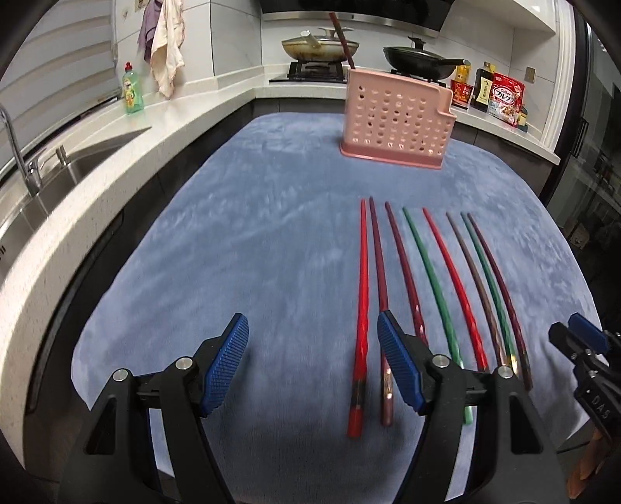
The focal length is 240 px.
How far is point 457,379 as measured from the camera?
6.0 cm

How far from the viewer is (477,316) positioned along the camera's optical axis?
0.176 meters

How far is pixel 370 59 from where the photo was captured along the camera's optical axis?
0.925 meters

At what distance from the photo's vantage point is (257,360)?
15.2 centimetres

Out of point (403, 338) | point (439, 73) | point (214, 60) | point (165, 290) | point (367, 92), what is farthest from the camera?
point (439, 73)

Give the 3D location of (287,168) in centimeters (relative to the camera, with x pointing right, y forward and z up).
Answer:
(-3.4, 32.7, 11.9)

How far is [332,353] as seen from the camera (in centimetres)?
15.8

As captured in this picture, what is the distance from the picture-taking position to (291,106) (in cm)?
67.7

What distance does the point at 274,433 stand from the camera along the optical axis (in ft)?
0.388

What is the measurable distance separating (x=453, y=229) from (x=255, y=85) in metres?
0.749

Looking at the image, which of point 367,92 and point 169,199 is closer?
point 367,92

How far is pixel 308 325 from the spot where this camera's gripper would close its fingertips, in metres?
0.046

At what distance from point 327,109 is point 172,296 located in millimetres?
724

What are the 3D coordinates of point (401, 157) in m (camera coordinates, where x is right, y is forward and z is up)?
(0.150, 0.354, 0.157)

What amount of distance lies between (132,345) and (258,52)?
1355 mm

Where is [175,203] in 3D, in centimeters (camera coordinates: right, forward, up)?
(-17.8, 27.3, 6.3)

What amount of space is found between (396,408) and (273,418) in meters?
0.082

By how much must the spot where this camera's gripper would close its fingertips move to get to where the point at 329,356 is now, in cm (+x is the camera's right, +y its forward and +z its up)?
(1.3, 2.6, -3.9)

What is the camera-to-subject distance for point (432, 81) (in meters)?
0.730

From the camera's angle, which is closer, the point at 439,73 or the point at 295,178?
the point at 295,178

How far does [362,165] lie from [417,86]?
15.6cm

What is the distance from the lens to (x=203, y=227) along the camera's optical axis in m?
0.241

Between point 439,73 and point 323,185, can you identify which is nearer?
point 323,185

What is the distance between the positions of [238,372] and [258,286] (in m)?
0.073

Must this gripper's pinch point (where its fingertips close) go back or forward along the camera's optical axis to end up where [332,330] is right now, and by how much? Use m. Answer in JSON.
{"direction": "forward", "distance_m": 0.040}

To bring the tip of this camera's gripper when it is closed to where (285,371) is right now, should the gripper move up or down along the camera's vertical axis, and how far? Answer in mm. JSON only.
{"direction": "down", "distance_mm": 47}

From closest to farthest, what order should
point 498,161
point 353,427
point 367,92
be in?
1. point 353,427
2. point 367,92
3. point 498,161
